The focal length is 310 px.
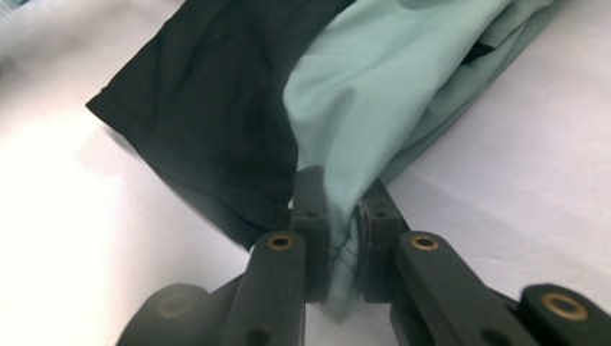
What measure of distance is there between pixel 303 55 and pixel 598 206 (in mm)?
125

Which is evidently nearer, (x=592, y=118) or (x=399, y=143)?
(x=399, y=143)

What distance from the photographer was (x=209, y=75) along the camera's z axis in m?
0.170

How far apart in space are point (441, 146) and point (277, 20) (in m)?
0.110

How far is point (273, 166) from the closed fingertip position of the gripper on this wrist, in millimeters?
29

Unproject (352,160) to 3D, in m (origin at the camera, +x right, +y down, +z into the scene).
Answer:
(0.014, -0.003, 0.091)

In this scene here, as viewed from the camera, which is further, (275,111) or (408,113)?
(275,111)

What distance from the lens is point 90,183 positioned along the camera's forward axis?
168mm

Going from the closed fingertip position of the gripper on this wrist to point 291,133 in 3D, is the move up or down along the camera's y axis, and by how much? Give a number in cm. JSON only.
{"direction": "up", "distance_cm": 2.3}

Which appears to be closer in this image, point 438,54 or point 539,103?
point 438,54

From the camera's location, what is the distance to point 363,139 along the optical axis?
0.091 meters

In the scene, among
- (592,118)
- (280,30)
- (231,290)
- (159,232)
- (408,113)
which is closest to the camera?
(231,290)

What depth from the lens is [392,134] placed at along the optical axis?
3.49 inches

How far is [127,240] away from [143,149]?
0.044 metres

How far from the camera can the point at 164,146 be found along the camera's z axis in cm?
15.2

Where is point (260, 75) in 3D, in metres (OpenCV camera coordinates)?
(-0.023, -0.050, 0.162)

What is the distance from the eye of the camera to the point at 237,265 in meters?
0.123

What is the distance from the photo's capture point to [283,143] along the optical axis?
0.135 meters

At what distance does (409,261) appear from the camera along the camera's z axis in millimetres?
65

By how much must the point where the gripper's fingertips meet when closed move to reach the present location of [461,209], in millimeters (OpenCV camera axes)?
(48, 7, 0)

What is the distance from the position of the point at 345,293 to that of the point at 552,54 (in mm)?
130

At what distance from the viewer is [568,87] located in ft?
0.397

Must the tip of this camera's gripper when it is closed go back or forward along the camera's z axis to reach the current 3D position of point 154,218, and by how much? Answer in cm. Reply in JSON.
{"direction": "forward", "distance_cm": 3.4}

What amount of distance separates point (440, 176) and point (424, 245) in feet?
0.186

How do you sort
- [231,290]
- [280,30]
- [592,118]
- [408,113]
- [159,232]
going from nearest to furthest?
[231,290] → [408,113] → [592,118] → [159,232] → [280,30]

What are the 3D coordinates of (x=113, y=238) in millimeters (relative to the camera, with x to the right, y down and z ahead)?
(-92, 32, 149)
